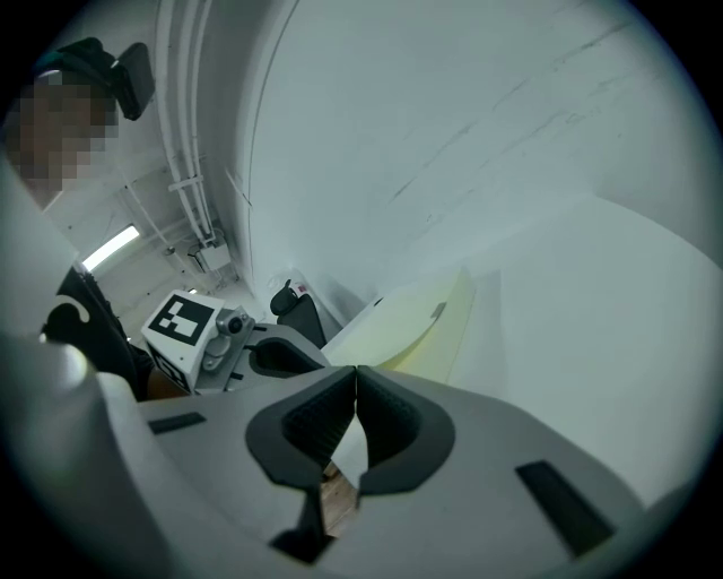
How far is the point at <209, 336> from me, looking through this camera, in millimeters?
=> 130
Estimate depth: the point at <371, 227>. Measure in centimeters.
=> 70.5
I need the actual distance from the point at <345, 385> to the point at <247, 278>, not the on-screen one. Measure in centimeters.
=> 468.1
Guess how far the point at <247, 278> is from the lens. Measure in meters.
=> 3.804
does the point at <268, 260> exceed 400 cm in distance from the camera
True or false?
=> false
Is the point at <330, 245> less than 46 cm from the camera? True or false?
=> false
